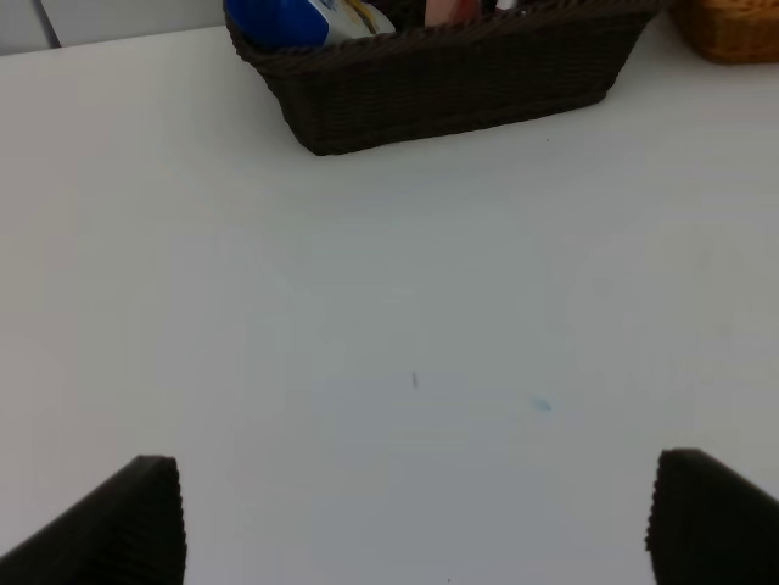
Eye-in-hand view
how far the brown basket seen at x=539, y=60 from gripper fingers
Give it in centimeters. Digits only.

42.7

